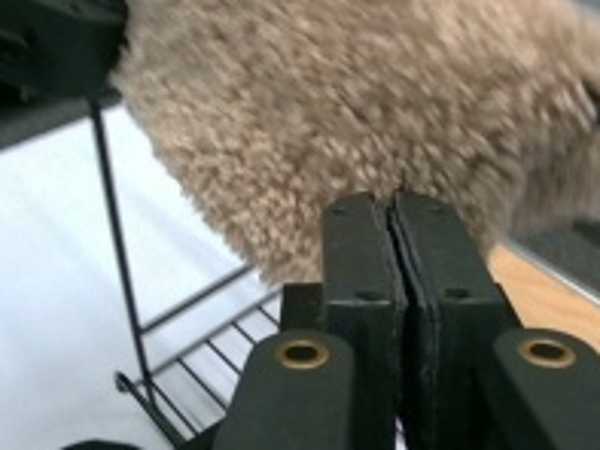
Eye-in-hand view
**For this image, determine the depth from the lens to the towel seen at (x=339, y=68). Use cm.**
13 centimeters.

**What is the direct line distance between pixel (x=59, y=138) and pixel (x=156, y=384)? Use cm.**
26 centimeters.

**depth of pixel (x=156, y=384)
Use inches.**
15 inches.

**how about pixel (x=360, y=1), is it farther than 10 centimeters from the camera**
Yes.

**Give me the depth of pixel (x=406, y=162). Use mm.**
125 millimeters.

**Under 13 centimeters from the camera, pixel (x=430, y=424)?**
Yes.

